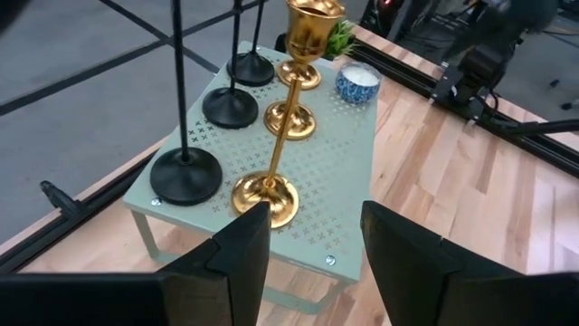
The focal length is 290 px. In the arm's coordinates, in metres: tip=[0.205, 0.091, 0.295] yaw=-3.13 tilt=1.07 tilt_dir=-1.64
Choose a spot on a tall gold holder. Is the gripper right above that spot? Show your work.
Tall gold holder: pixel (304, 35)
Spot straight below the gripper: below the picture
Offset right in the picture ≈ -0.008 m
Offset up in the picture ≈ 0.082 m
Picture right, in the arm's axes = (cos(yaw), sin(yaw)) = (cos(-3.13), sin(-3.13)) = (-1.000, -0.012)
Picture up, in the arm's axes = (-sin(yaw), cos(yaw)) = (0.012, -1.000)
Move = offset right * picture right + offset up * picture up = -0.008 * (-1.000, -0.012) + 0.082 * (0.012, -1.000) = (0.009, -0.082) m
New position = tip + move = (0.205, 0.091) + (0.009, -0.082) = (0.214, 0.009) m
Length of the move = sqrt(0.009^2 + (-0.082)^2) = 0.082 m
Lined up (within 0.02 m)? 0.082 >= 0.02, so no
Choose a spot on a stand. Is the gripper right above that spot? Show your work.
Stand: pixel (185, 170)
Spot straight below the gripper: below the picture
Offset right in the picture ≈ -0.093 m
Offset up in the picture ≈ 0.119 m
Picture right, in the arm's axes = (cos(yaw), sin(yaw)) = (cos(-3.13), sin(-3.13)) = (-1.000, -0.012)
Picture up, in the arm's axes = (-sin(yaw), cos(yaw)) = (0.012, -1.000)
Move = offset right * picture right + offset up * picture up = -0.093 * (-1.000, -0.012) + 0.119 * (0.012, -1.000) = (0.094, -0.118) m
New position = tip + move = (0.205, 0.091) + (0.094, -0.118) = (0.299, -0.027) m
Length of the move = sqrt(0.094^2 + (-0.118)^2) = 0.151 m
Lined up (within 0.02 m)? 0.151 >= 0.02, so no
